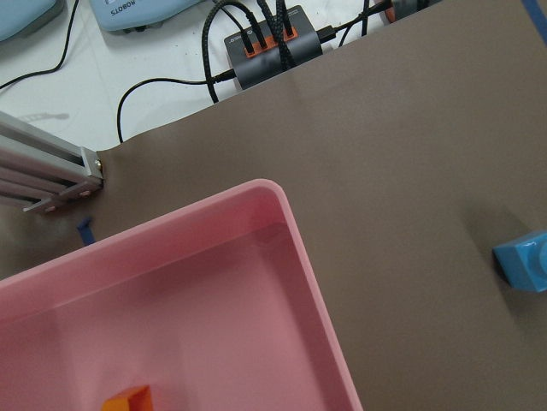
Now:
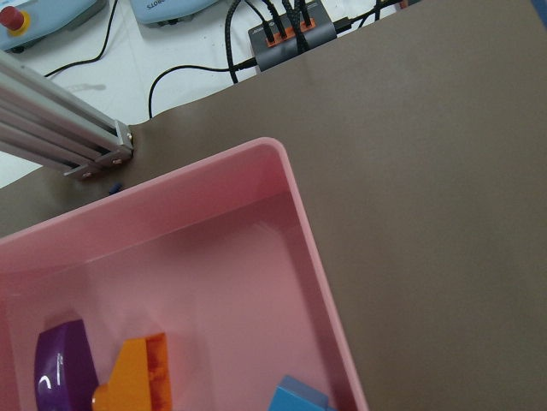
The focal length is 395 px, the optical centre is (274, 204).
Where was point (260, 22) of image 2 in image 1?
[236, 30]
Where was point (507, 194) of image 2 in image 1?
[513, 222]
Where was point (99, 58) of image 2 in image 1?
[58, 68]
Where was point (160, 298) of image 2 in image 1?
[141, 346]
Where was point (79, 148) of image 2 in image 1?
[41, 183]
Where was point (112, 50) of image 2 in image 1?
[72, 59]
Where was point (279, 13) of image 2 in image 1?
[258, 20]
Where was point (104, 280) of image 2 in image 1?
[76, 327]
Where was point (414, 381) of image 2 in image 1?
out of view
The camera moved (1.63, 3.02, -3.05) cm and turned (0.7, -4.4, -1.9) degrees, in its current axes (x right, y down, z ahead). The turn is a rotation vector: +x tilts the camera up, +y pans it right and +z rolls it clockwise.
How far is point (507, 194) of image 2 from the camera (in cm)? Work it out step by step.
In image 1: (513, 222)
Lens distortion: small
Without the rotation = (513, 222) rotated by (-0.7, 4.4, 1.9) degrees = (556, 237)
Parallax in x = 556 - 507 = 49 px
Pixels from centre = 556 - 274 = 282 px
Depth = (focal length * move right - pixels from centre * move ahead) / parallax = (395 * 1.63 - 282 * (-3.05)) / 49 = (643.85 - (-860.1)) / 49 = 1503.95 / 49 = 30.7 cm
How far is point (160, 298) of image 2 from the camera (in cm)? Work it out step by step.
In image 1: (141, 346)
Lens distortion: small
Without the rotation = (141, 346) rotated by (-0.7, 4.4, 1.9) degrees = (169, 344)
Parallax in y = 344 - 298 = 46 px
Pixels from centre = 344 - 204 = 140 px
Depth = (focal length * move down - pixels from centre * move ahead) / parallax = (395 * 3.02 - 140 * (-3.05)) / 46 = (1192.9 - (-427)) / 46 = 1619.9 / 46 = 35.2 cm
